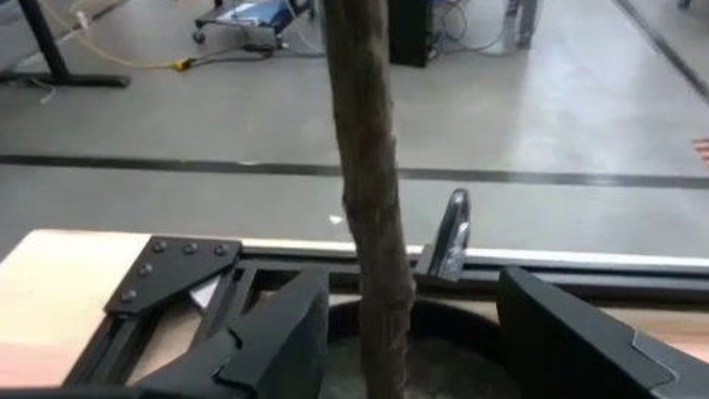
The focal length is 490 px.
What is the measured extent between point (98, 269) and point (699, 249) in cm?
163.8

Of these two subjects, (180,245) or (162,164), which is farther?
(162,164)

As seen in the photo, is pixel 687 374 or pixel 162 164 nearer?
pixel 687 374

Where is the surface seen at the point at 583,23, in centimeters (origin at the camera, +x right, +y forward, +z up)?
(143.7, 297.8, 110.3)

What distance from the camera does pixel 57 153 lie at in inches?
83.22

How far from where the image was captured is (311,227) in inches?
64.45

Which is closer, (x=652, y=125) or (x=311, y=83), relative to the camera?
(x=652, y=125)

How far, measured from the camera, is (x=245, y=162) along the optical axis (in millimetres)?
1967

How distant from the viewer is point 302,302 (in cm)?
8.6

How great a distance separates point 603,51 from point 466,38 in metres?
0.77

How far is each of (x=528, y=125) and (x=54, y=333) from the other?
6.740 ft

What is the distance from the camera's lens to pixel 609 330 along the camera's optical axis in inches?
2.87

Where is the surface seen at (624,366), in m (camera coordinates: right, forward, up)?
(0.036, 0.062, -0.022)

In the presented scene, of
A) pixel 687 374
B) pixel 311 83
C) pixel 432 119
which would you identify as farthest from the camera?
pixel 311 83

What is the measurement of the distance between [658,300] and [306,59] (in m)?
2.70

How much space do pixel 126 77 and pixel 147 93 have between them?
26.0cm

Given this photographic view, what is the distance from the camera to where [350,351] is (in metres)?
0.26

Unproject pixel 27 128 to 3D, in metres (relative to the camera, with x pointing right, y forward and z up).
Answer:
(-1.515, 2.316, 0.330)

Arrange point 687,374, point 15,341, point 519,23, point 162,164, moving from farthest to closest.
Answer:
point 519,23 > point 162,164 > point 15,341 > point 687,374

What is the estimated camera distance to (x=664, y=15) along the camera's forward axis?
2998mm

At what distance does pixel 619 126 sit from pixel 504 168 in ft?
2.02

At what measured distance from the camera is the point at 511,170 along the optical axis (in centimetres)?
182.0

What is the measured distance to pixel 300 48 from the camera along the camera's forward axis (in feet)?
9.57
